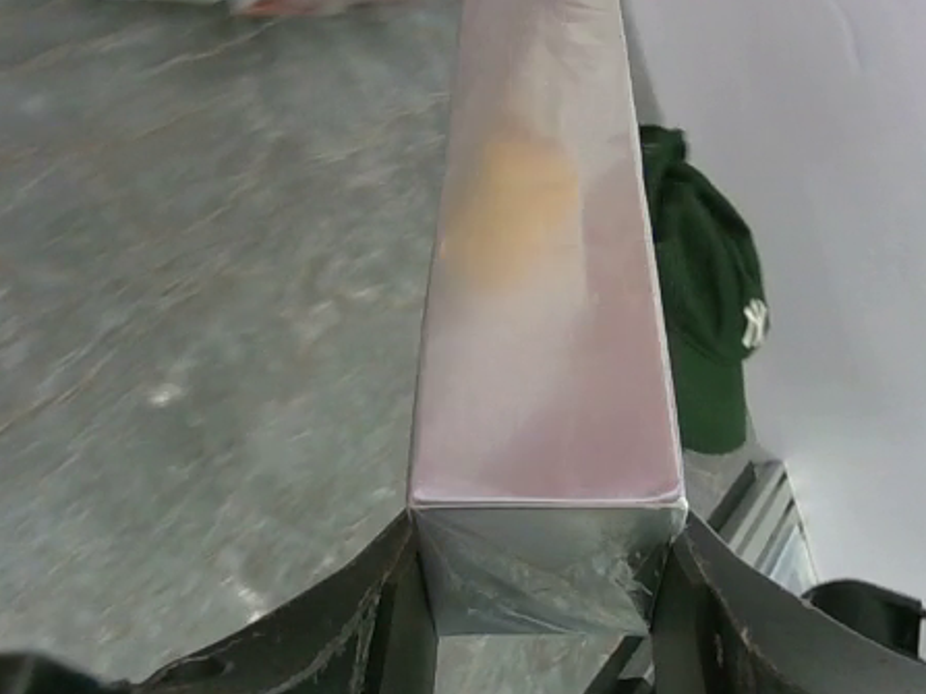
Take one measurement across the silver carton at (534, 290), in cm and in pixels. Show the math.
Physical size ≈ 3.7 cm
Edge pixels: (429, 290), (657, 290)
Size in pixels = 657 - 429 = 228 px
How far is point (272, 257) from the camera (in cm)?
33.3
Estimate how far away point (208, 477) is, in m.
0.291
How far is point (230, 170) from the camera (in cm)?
32.3
